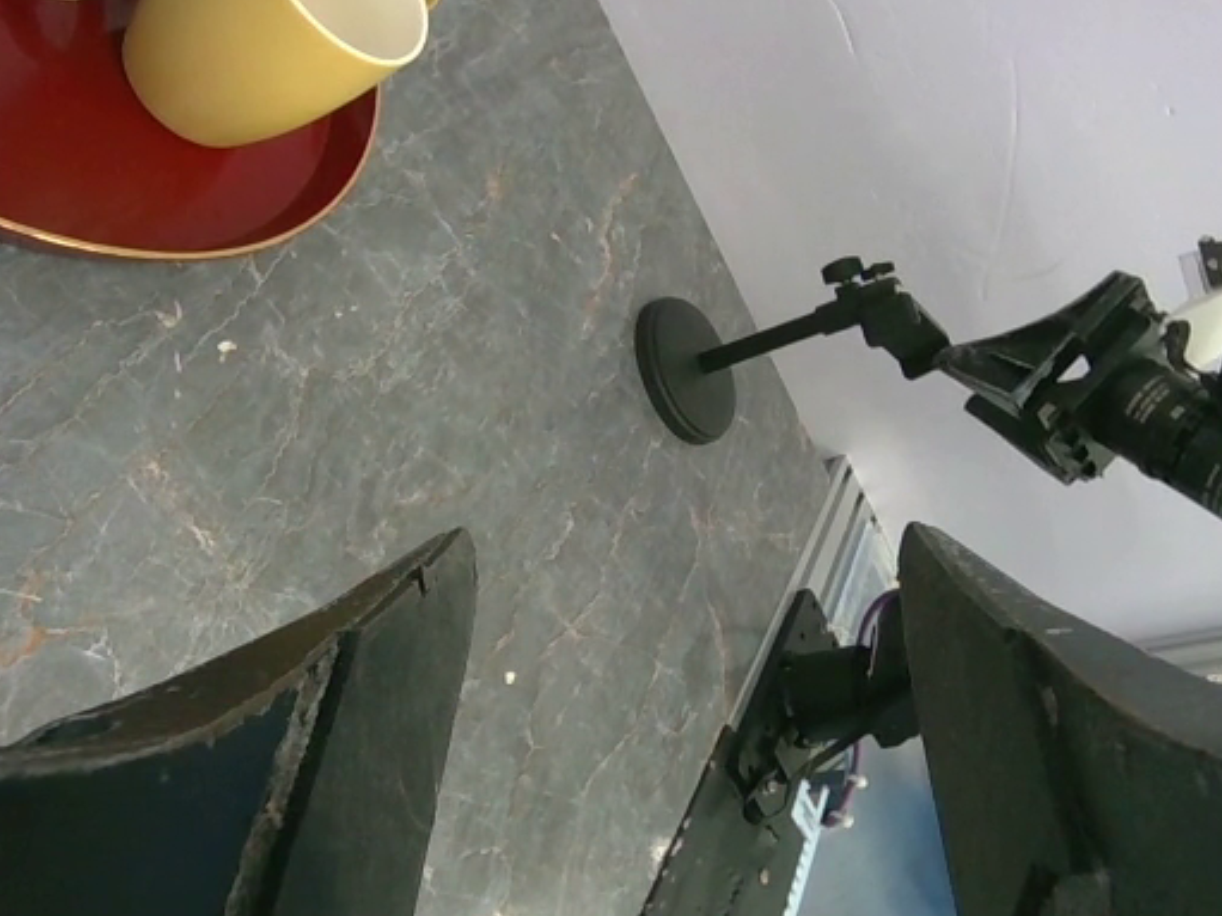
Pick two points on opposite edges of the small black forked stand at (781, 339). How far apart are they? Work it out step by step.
Actual span ≈ 18.8 cm
Edge pixels: (643, 384), (910, 298)
Apparent span = √((910 − 643)² + (384 − 298)²) = 281 px
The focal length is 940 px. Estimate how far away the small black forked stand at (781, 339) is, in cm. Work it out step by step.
Distance = focal length × actual span ÷ apparent span = 940 × 18.8 ÷ 281 = 62.9 cm
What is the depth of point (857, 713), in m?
0.632
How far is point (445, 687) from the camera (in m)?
0.132
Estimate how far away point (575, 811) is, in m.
0.474
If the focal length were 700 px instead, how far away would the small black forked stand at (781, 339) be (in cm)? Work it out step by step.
Distance = focal length × actual span ÷ apparent span = 700 × 18.8 ÷ 281 = 46.8 cm
